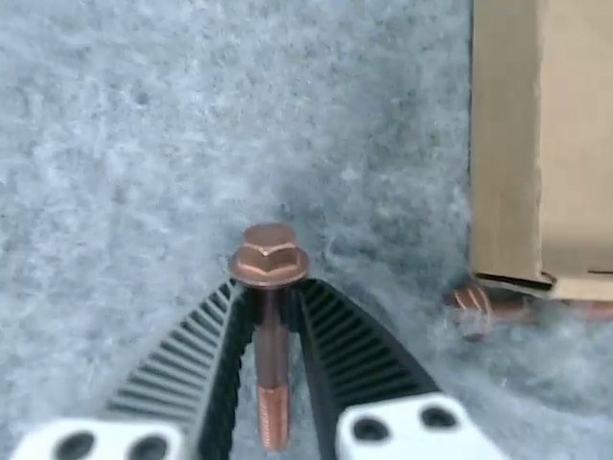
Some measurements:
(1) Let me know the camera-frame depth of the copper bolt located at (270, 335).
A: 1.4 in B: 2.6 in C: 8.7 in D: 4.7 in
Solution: D
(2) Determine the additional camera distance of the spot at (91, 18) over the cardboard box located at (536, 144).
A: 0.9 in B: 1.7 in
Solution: A
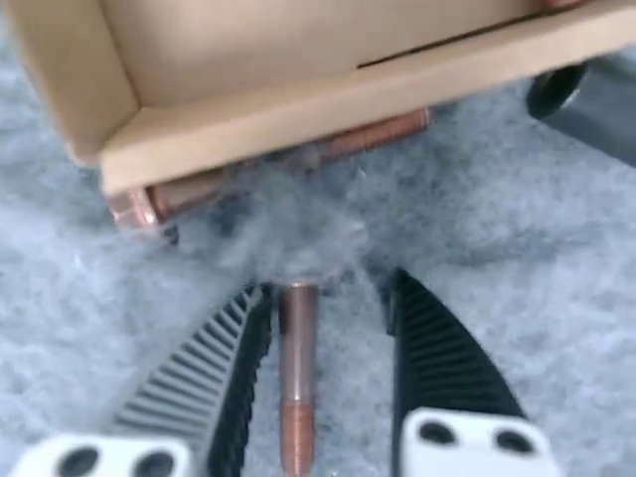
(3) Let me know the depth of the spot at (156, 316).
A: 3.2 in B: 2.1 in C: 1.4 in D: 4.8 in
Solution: D
